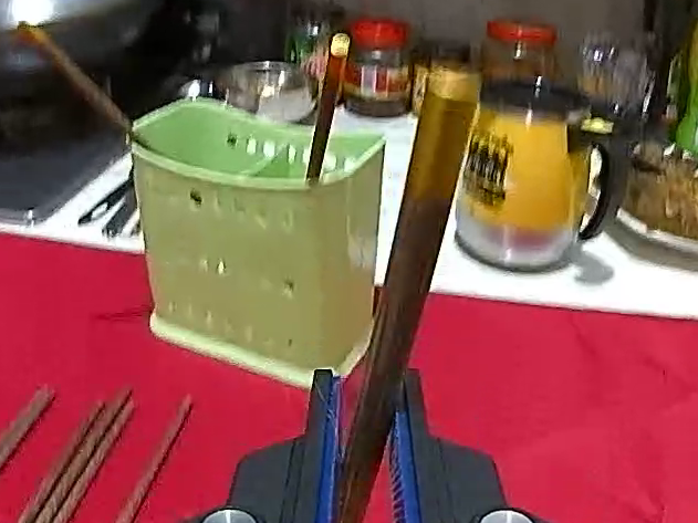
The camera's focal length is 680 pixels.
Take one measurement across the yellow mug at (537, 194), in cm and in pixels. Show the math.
Real span ≈ 14.2 cm
Edges: (519, 267), (566, 88)
Apparent span = √((566 - 519)² + (267 - 88)²) = 185 px
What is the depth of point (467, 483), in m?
0.088
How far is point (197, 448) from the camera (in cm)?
34.7
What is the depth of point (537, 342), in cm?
44.1
